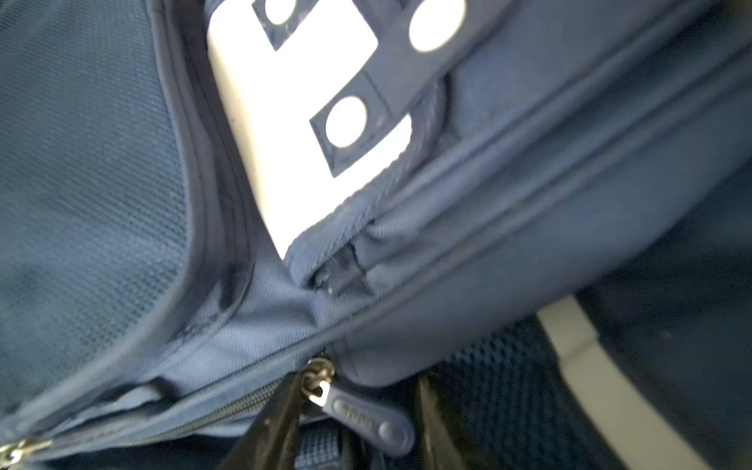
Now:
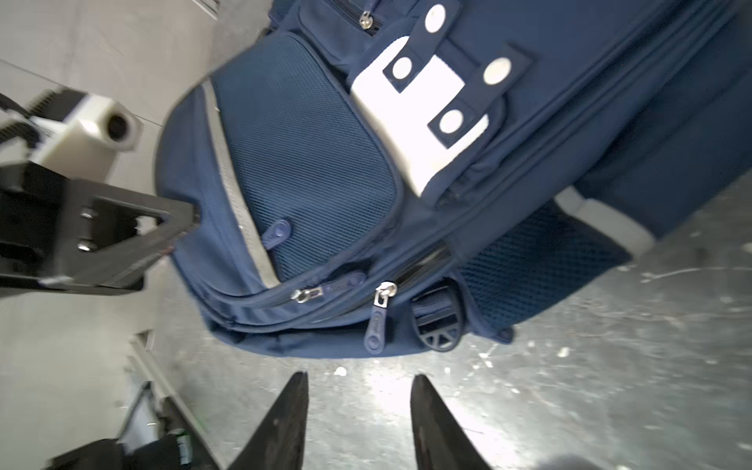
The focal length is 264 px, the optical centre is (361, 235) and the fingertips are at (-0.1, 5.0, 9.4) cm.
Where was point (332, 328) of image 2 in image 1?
[152, 446]
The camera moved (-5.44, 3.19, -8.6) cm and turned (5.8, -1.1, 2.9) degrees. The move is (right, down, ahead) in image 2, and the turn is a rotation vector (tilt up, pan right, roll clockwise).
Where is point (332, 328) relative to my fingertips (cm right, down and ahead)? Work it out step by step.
In image 1: (152, 446)
Lens distortion: small
Corrected for the turn = (152, 446) rotated by (-5.8, 1.1, -2.9) degrees = (153, 501)
Shift in x = 153 - 332 = -179 px
Pixels from centre = 153 - 361 = -208 px
Depth = (focal length * move right - pixels from centre * move ahead) / shift = (264 * (-5.44) - (-208) * (-8.6)) / (-179) = (-1436.16 - 1788.8) / (-179) = -3224.96 / (-179) = 18.0 cm
Right of the camera ~ -2.0 cm
Down from the camera ~ 6.0 cm
Offset = (right, down, depth) - fingertips = (-2.0, 6.0, 18.0) - (-0.1, 5.0, 9.4) = (-1.9, 1.0, 8.6) cm
Between the fingers? no
